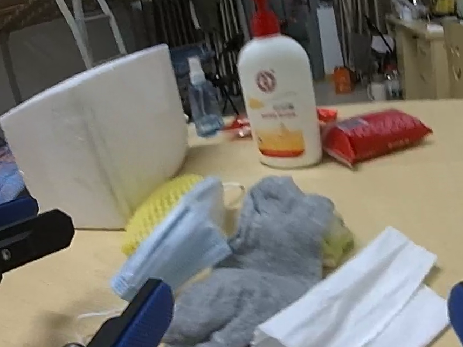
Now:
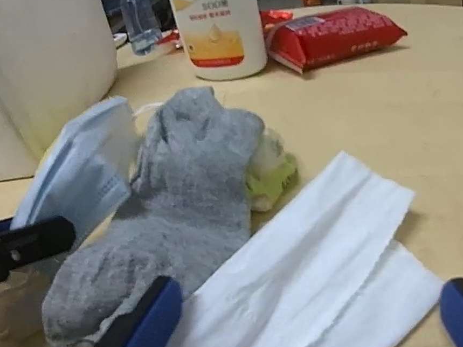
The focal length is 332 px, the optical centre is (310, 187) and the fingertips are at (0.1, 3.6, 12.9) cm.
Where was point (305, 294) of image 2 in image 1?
[365, 309]
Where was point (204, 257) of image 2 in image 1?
[292, 292]
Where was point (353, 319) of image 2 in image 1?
[396, 328]
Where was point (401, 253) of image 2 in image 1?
[427, 291]
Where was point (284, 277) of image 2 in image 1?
[353, 297]
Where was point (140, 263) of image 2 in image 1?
[248, 294]
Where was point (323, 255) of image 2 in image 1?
[377, 287]
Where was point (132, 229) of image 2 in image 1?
[235, 273]
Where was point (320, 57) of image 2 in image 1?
[364, 153]
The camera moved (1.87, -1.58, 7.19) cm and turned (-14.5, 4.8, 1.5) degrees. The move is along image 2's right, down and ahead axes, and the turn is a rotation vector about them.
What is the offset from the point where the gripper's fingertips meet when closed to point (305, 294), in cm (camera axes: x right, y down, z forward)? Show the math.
Same point in image 1: (365, 309)
Lens distortion: too large to triangulate
Depth ≈ 12.1 cm
Right of the camera ≈ -0.2 cm
Down from the camera ≈ 4.1 cm
From the fingertips = (right, down, depth) − fingertips = (-0.2, 4.1, 12.1) − (0.1, 3.6, 12.9) = (-0.3, 0.5, -0.8) cm
Would the fingertips close on that exact spot? yes
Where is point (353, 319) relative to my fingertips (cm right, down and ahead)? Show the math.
Same point in image 1: (396, 328)
Lens distortion: too large to triangulate
Depth ≈ 11.7 cm
Right of the camera ≈ 1.6 cm
Down from the camera ≈ 5.0 cm
From the fingertips = (right, down, depth) − fingertips = (1.6, 5.0, 11.7) − (0.1, 3.6, 12.9) = (1.5, 1.4, -1.2) cm
Would the fingertips close on that exact spot? yes
